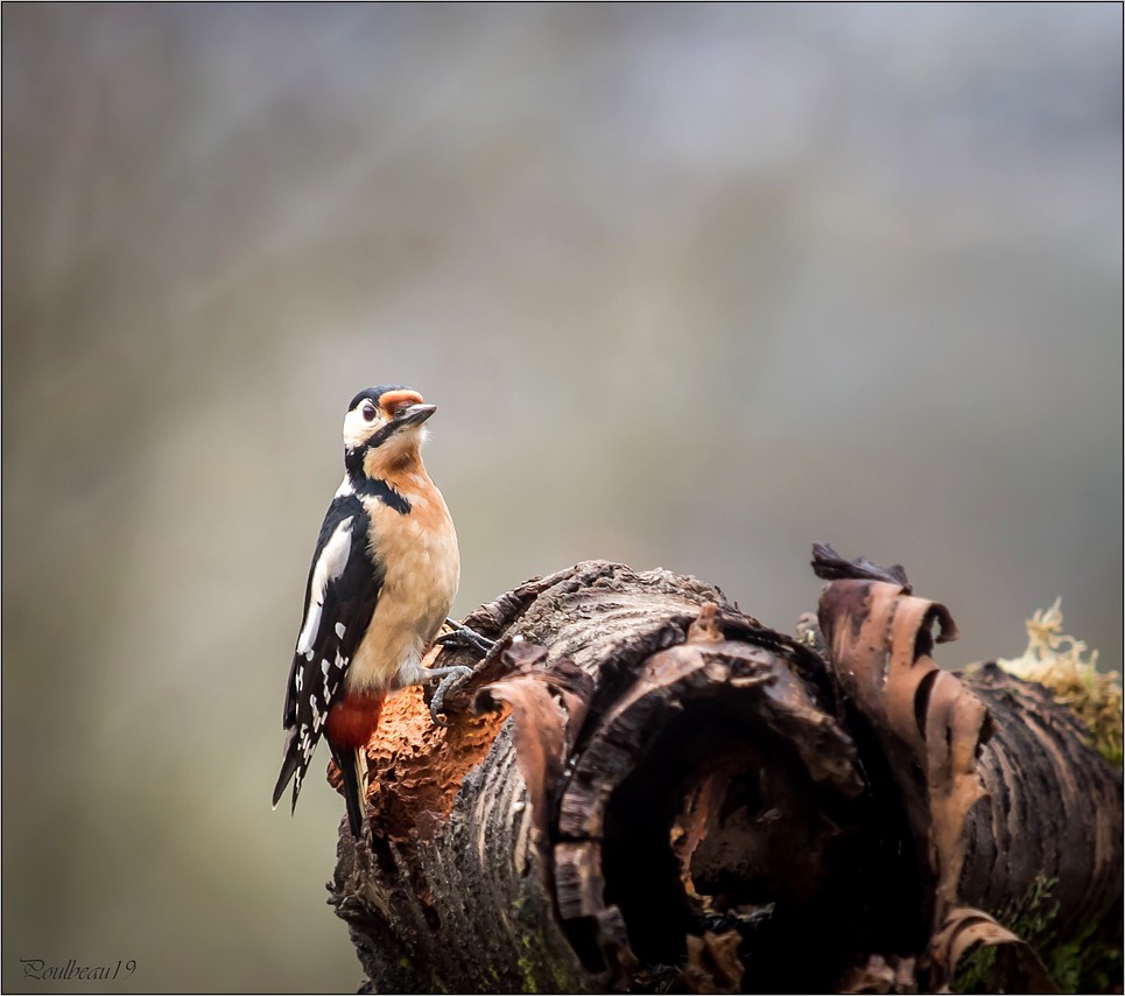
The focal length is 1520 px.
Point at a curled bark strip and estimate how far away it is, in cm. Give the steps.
Location: (911, 714)
Edges: (866, 581), (955, 898)
Size in pixels = sqrt((955 - 866)^2 + (898 - 581)^2) = 329 px
Physical size ≈ 13.2 cm
Distance from the camera = focal length * physical size / size in pixels = 1520 * 13.2 / 329 = 61.0 cm
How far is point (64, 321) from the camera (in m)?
1.039
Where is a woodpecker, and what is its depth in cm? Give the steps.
Location: (371, 595)
Edges: (353, 833), (409, 392)
Size in pixels = sqrt((409 - 353)^2 + (833 - 392)^2) = 445 px
Physical size ≈ 24.3 cm
Distance from the camera = focal length * physical size / size in pixels = 1520 * 24.3 / 445 = 83.0 cm
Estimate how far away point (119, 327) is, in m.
1.048
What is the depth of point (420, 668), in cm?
81.9
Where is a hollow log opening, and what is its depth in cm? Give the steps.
Location: (750, 854)
Edges: (621, 781), (913, 947)
Size in pixels = sqrt((913 - 621)^2 + (947 - 781)^2) = 336 px
Physical size ≈ 14.2 cm
Distance from the camera = focal length * physical size / size in pixels = 1520 * 14.2 / 336 = 64.2 cm
